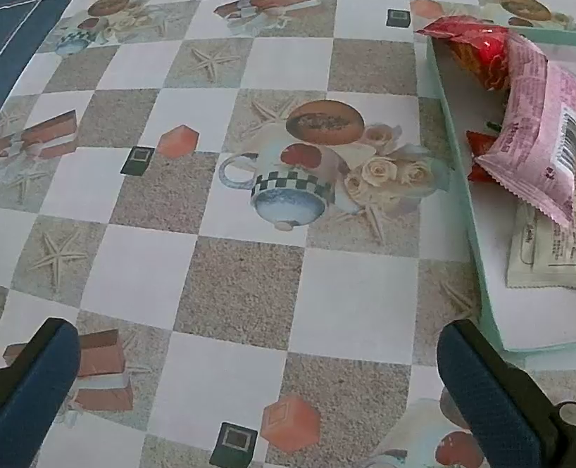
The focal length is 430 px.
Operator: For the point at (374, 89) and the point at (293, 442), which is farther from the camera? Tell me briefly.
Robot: Farther: the point at (374, 89)
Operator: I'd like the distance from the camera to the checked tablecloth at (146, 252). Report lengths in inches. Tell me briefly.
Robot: About 10.2 inches from the camera.
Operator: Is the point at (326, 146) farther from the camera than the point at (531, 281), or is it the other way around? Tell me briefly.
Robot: The point at (326, 146) is more distant.
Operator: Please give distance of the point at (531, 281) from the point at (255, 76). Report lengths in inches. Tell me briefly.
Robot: Somewhere around 9.5 inches.
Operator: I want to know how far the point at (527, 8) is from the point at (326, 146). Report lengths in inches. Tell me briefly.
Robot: The distance is about 10.1 inches.
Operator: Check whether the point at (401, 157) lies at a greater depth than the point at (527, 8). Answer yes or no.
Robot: no
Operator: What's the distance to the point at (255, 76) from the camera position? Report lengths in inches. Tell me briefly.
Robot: It's roughly 12.3 inches from the lens.
